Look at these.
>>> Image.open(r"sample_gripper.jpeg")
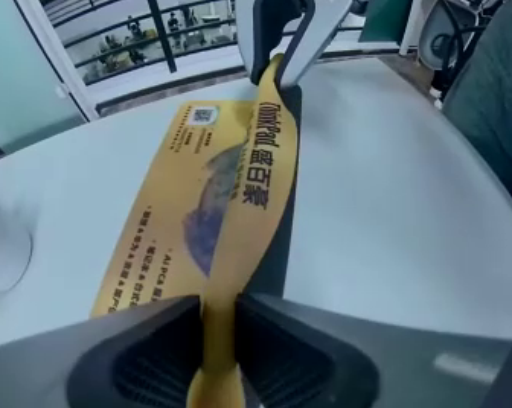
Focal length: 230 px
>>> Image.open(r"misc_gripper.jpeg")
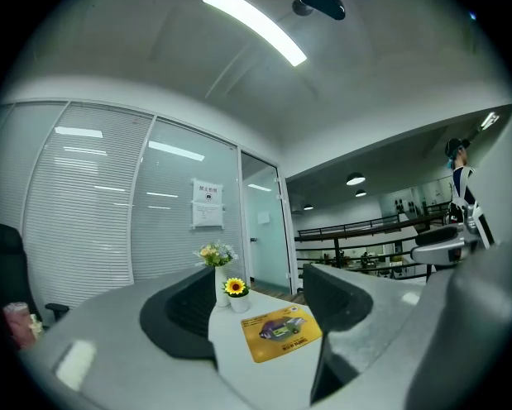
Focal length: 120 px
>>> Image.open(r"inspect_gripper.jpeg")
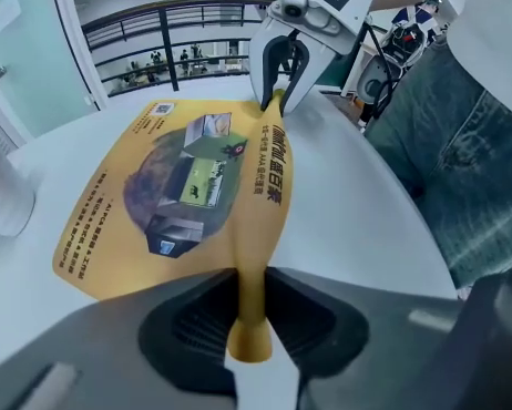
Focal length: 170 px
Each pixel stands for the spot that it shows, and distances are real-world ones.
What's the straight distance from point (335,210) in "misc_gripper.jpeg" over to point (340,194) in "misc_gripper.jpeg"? ~82 centimetres.
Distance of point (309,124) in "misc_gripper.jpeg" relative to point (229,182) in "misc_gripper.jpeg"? ~190 centimetres.
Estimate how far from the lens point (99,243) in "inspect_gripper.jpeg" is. ~12 centimetres.
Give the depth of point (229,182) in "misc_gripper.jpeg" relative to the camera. ~144 centimetres.
